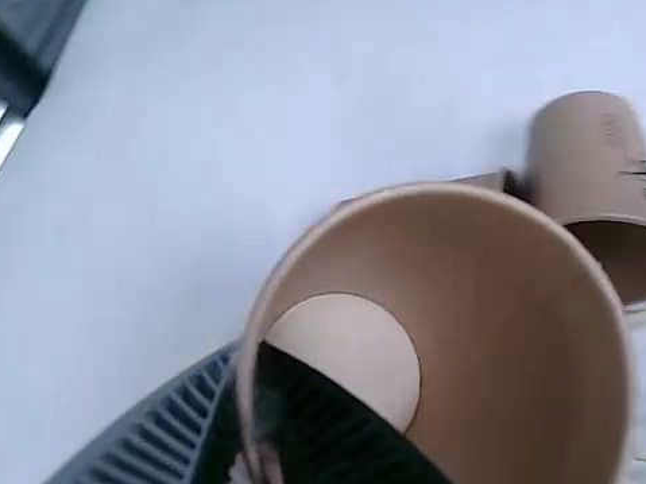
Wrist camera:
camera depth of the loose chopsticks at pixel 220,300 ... not visible
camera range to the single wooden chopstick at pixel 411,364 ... single wooden chopstick not found
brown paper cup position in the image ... 490,316
